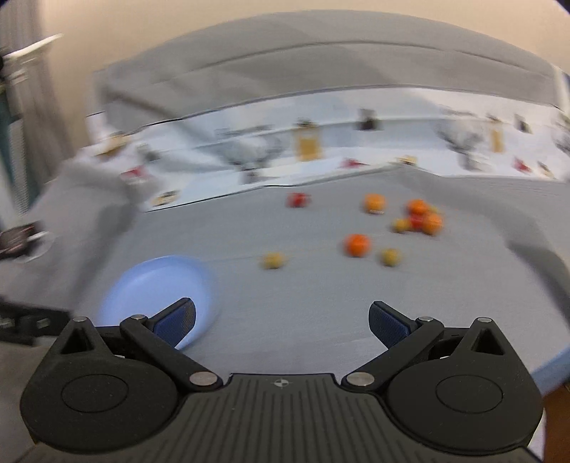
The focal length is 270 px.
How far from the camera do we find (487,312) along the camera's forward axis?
12.00 inches

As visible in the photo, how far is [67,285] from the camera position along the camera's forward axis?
1.100 feet

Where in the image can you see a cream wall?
(237, 8)

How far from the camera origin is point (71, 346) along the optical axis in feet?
0.206

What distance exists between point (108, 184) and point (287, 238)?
39.8 centimetres

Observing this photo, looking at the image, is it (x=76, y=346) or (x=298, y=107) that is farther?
(x=298, y=107)

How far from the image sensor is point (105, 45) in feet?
1.943

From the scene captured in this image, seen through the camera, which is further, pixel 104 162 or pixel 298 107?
pixel 298 107

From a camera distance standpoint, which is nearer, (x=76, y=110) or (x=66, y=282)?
(x=66, y=282)

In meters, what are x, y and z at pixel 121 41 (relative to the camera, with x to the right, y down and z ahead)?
(-0.558, -0.684, 0.597)

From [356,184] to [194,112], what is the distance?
0.451 m

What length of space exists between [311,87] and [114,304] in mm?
636

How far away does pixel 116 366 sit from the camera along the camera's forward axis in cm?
5.4

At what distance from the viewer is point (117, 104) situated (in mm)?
581

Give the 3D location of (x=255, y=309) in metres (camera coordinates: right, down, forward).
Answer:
(-0.040, 0.101, 0.376)

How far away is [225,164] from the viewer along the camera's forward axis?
26.98 inches

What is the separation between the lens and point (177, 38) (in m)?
0.623

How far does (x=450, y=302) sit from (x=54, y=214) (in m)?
0.692
